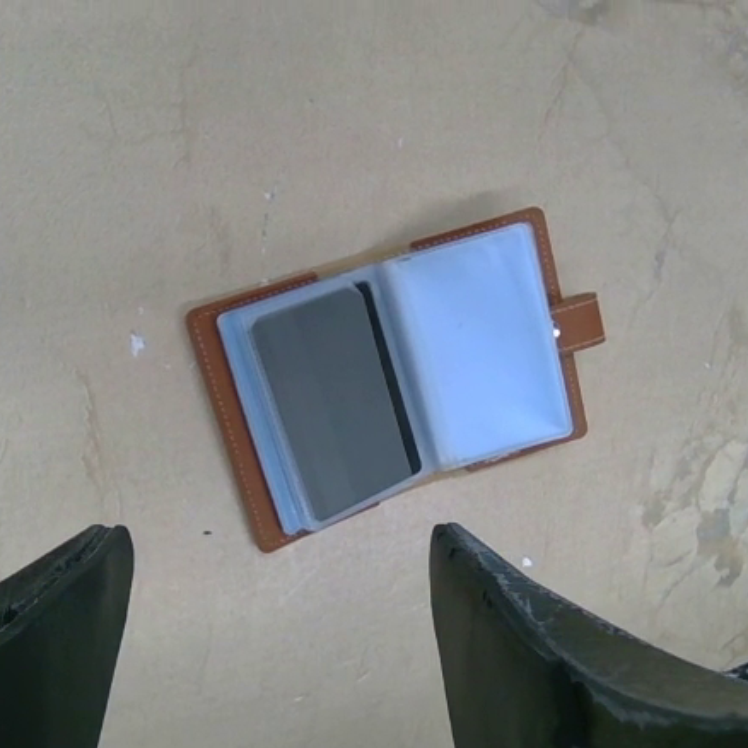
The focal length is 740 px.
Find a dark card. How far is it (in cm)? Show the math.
Pixel: (333, 402)
Endpoints: (306, 302), (372, 496)
Span in pixels = √((372 - 306)² + (496 - 302)²) = 205 px
Actual span ≈ 8.5 cm
Depth = focal length × actual span / span in pixels = 740 × 8.5 / 205 = 30.7 cm
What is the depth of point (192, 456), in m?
0.292
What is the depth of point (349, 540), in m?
0.322
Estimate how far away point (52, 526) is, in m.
0.276
